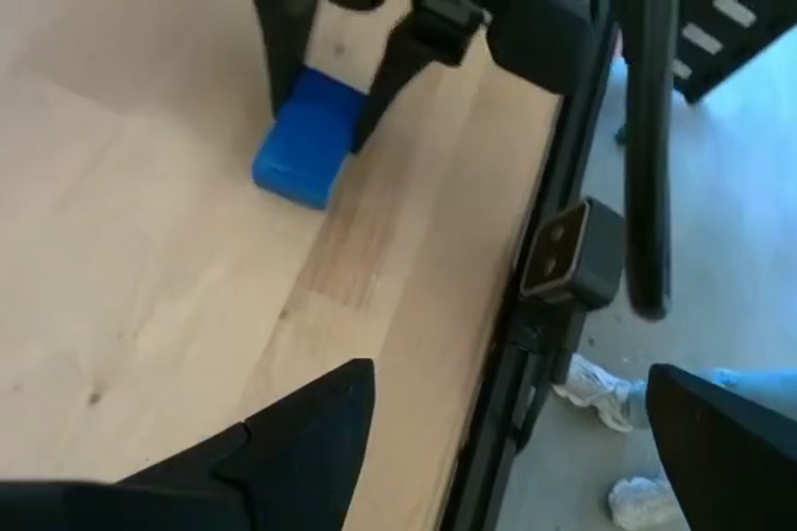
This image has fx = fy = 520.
Prompt: How wide is the block where the fingers would close on it? No need to be exact.
Response: 34 mm.

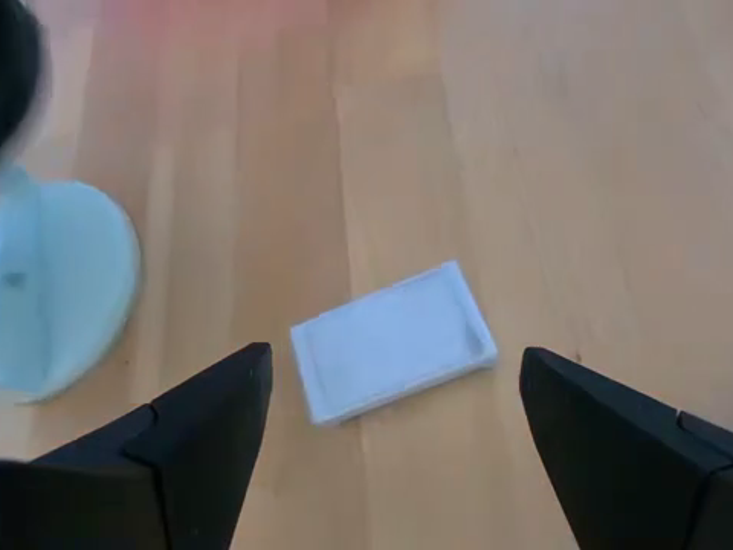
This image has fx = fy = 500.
Prompt: How wide is the pale lilac block where the fingers would close on it? No need to be exact.
Response: 36 mm.

